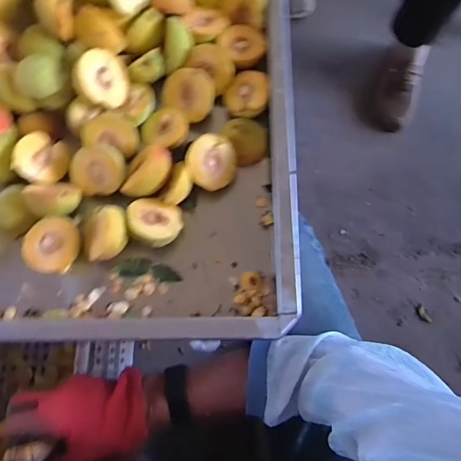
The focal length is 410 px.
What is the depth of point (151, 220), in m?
0.461
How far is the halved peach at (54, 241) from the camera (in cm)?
47.3
